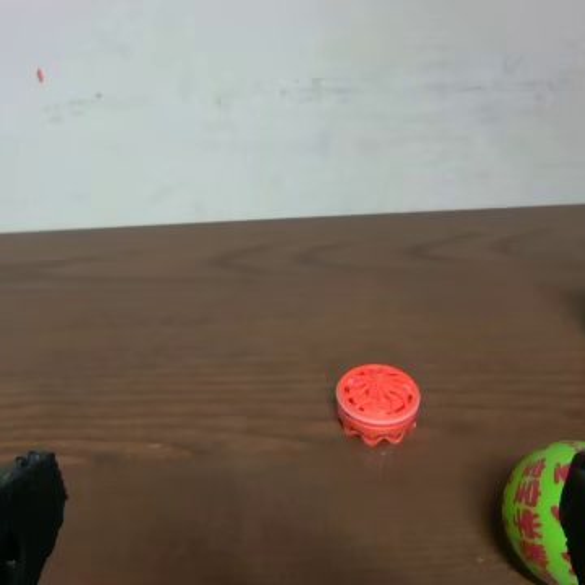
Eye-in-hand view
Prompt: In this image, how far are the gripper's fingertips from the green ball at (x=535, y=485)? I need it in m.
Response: 0.179 m

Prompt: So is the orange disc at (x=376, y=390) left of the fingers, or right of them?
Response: right

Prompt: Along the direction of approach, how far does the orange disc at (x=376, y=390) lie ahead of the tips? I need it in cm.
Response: 20.1 cm

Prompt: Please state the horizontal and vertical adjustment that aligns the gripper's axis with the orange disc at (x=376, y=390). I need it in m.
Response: right by 0.045 m and down by 0.129 m

